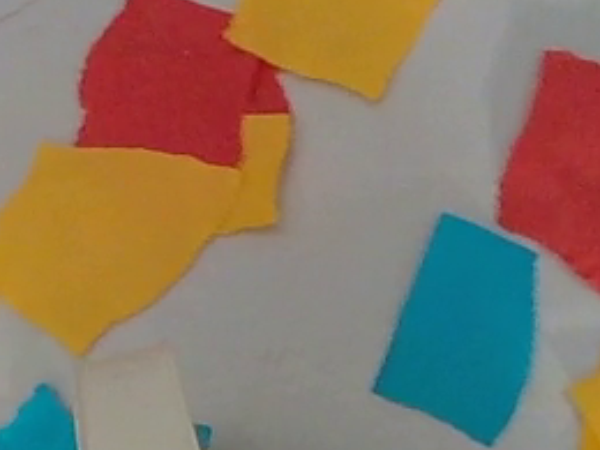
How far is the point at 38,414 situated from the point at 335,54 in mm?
145

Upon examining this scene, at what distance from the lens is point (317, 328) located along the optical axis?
26.4 cm

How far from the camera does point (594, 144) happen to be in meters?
0.278

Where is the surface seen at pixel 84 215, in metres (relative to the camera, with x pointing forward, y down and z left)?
(0.279, -0.003, 0.068)

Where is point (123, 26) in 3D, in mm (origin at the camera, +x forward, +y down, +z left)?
(303, -67, 60)

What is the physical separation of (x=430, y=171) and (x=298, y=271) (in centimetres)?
5.0

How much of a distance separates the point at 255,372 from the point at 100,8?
0.138 meters

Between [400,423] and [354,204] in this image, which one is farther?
[354,204]

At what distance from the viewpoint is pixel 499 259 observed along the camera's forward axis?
0.879ft

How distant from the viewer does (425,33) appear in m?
0.296

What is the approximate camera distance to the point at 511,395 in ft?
0.834

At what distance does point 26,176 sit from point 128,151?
0.034m

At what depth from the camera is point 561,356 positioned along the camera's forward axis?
25.8 cm

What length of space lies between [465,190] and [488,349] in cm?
4.8

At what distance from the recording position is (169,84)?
0.962ft

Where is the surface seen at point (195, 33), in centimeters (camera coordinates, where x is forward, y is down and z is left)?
(30.0, -6.4, 3.5)

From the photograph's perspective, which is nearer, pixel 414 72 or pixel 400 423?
pixel 400 423

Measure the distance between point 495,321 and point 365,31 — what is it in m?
0.101

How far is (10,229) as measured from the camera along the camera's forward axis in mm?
279

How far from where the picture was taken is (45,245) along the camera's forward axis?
10.89 inches
